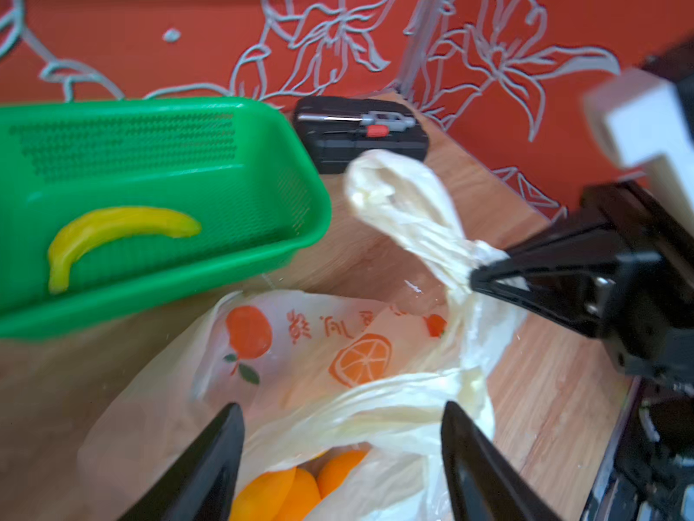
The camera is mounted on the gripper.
the spot at pixel (x=358, y=390) vs the spot at pixel (x=86, y=159) closest ... The spot at pixel (x=358, y=390)
depth order the spot at pixel (x=570, y=484) vs the spot at pixel (x=370, y=417) - farther ... The spot at pixel (x=570, y=484)
proximity winner the spot at pixel (x=302, y=120) vs the spot at pixel (x=63, y=312) ... The spot at pixel (x=63, y=312)
